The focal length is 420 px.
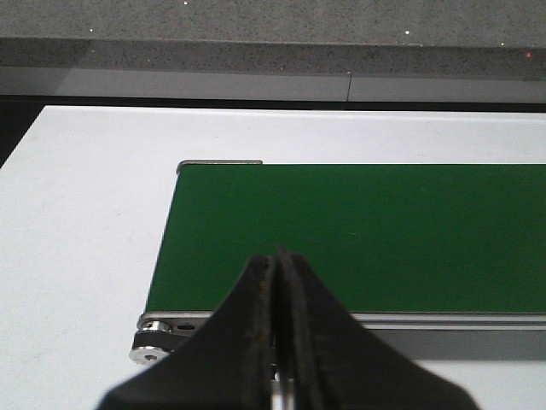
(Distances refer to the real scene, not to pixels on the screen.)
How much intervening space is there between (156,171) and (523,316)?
38.1cm

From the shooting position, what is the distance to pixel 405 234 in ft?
1.097

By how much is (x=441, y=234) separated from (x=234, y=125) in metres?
0.307

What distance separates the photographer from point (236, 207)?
1.168 ft

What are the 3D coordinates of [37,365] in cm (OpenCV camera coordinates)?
(-18.5, 14.0, 32.9)

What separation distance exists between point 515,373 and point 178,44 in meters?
0.477

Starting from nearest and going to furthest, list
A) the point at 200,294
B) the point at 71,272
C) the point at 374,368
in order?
the point at 374,368 < the point at 200,294 < the point at 71,272

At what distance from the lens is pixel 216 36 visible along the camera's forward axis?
20.36 inches

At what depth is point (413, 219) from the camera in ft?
1.132

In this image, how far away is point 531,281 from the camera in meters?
0.303

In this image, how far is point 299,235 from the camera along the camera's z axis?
334 mm

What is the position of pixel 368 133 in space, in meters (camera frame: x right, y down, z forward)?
(0.122, -0.067, 0.536)

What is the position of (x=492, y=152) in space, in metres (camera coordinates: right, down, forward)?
(0.264, -0.040, 0.509)

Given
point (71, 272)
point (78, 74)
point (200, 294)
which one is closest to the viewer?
point (200, 294)

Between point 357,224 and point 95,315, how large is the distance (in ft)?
0.769

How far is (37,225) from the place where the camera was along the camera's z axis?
16.84 inches

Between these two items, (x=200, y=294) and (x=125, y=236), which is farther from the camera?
(x=125, y=236)

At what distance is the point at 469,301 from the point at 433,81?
1.105ft

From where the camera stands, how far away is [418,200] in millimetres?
360

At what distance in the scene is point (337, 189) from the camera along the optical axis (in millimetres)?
370

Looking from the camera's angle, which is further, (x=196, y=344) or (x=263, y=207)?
(x=263, y=207)

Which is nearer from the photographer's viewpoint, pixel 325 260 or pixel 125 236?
pixel 325 260
